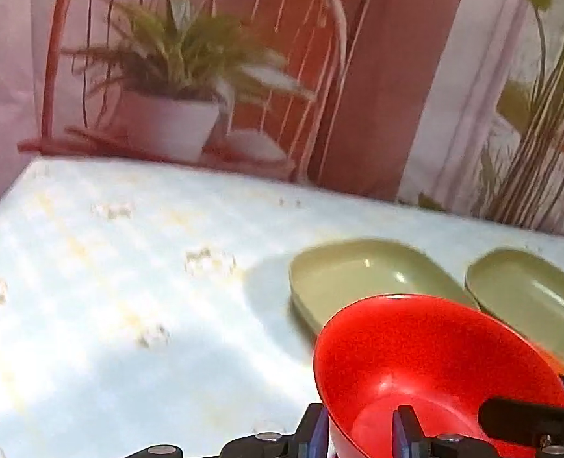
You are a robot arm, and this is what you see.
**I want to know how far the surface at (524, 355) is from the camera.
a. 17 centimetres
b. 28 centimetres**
a

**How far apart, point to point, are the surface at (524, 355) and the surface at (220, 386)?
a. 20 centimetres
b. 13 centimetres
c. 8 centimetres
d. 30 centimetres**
a

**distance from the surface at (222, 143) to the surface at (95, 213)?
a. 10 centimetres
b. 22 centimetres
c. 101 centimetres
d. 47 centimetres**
b

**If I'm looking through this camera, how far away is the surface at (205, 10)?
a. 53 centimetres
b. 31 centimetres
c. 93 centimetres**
a

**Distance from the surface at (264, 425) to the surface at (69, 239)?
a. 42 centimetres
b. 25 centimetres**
b

